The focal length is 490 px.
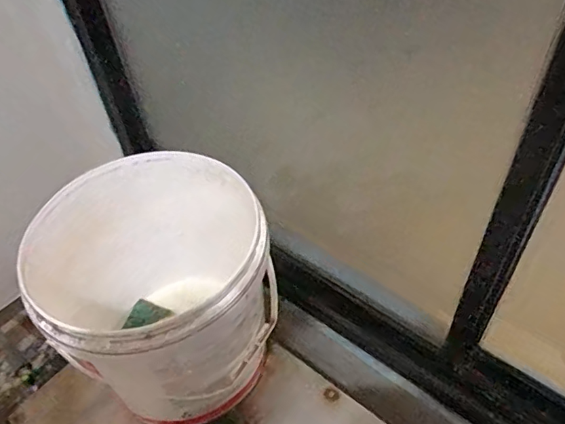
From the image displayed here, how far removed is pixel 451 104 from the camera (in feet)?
2.158

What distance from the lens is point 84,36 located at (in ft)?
2.697

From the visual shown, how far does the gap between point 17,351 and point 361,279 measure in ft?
2.756

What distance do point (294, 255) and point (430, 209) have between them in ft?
0.712

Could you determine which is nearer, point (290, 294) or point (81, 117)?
point (290, 294)

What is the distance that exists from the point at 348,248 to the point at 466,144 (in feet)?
0.754

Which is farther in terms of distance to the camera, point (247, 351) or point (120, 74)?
point (120, 74)

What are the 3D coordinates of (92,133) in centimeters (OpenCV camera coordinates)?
(-47.3, -19.6, 121.1)

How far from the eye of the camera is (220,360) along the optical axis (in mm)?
637

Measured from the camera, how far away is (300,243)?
76.8 cm

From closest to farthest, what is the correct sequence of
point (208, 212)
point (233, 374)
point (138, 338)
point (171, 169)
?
point (138, 338)
point (233, 374)
point (171, 169)
point (208, 212)

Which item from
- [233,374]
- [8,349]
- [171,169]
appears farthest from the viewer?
[8,349]

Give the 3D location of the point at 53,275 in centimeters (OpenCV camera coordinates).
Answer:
(-32.6, 9.1, 69.4)

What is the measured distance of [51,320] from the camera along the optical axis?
0.538 meters

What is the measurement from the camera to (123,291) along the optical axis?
32.29 inches

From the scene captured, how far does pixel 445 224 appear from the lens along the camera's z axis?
0.716m

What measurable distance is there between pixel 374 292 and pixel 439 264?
0.109 m

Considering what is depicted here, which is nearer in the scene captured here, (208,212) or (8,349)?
(208,212)

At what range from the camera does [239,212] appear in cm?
89.2

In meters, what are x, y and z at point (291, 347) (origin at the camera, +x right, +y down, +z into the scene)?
(0.016, 0.223, 0.810)

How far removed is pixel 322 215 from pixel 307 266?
0.294 ft

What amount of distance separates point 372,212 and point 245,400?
1.148ft

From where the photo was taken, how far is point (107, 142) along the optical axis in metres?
1.234
